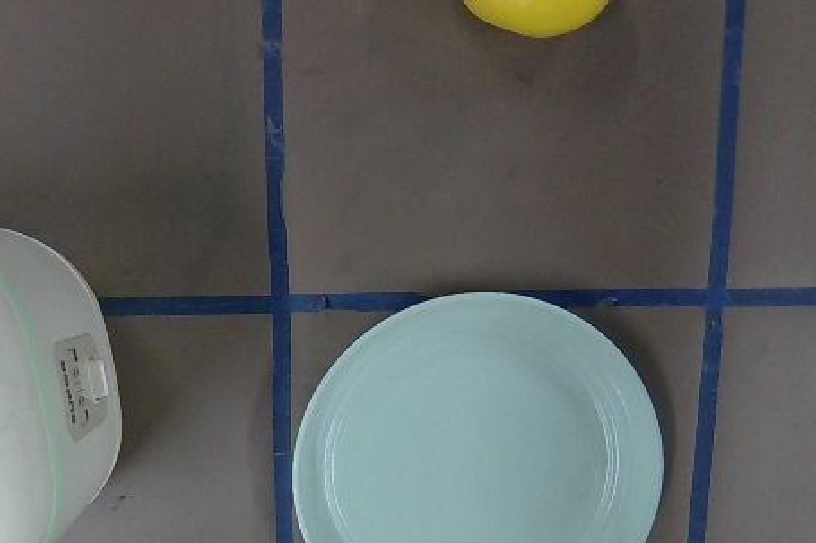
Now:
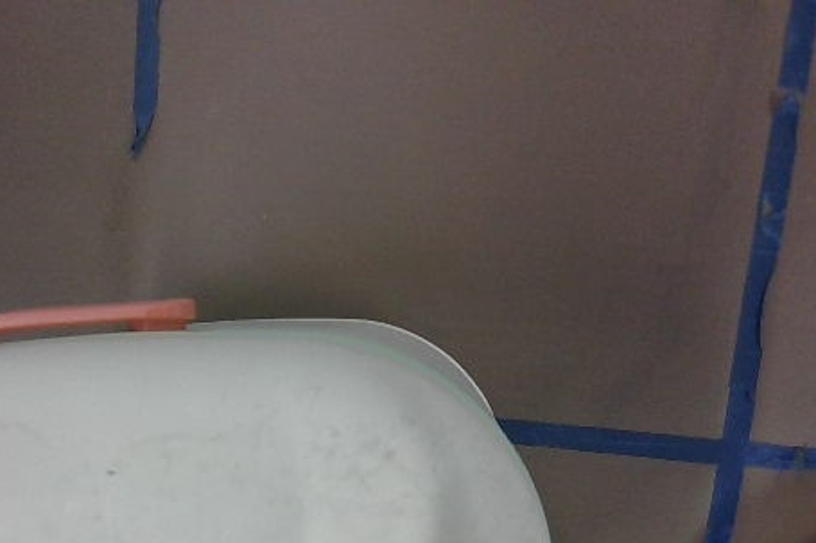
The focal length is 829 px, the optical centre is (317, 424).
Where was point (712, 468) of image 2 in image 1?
[269, 316]
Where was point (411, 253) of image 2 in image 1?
[32, 181]
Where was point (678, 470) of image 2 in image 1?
[246, 320]
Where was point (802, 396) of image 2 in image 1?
[318, 258]
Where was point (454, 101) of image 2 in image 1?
[45, 66]
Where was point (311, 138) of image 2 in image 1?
out of view
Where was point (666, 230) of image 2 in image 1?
[207, 148]
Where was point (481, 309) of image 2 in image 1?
[89, 217]
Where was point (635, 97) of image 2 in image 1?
[169, 55]
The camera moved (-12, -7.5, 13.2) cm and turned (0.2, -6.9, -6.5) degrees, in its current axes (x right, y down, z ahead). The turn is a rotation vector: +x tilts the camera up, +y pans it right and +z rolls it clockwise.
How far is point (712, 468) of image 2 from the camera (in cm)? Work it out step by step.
Match in image 1: (269, 316)
Lens distortion: small
With the camera's turn undone = (269, 316) rotated by (-0.2, 6.9, 6.5) degrees = (381, 320)
Parallax in x = 381 − 712 = -331 px
Pixels from centre = 381 − 317 = 64 px
Depth = (focal length × move right − pixels from centre × move ahead) ÷ parallax = (829 × (-12) − 64 × 13.2) ÷ (-331) = (-9948 − 844.8) ÷ (-331) = -10792.8 ÷ (-331) = 32.6 cm
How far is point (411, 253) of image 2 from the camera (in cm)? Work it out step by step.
Match in image 1: (32, 181)
Lens distortion: small
With the camera's turn undone = (32, 181) rotated by (-0.2, 6.9, 6.5) degrees = (168, 167)
Parallax in x = 168 − 411 = -243 px
Pixels from centre = 168 − 317 = -149 px
Depth = (focal length × move right − pixels from centre × move ahead) ÷ parallax = (829 × (-12) − (-149) × 13.2) ÷ (-243) = (-9948 − (-1966.8)) ÷ (-243) = -7981.2 ÷ (-243) = 32.8 cm
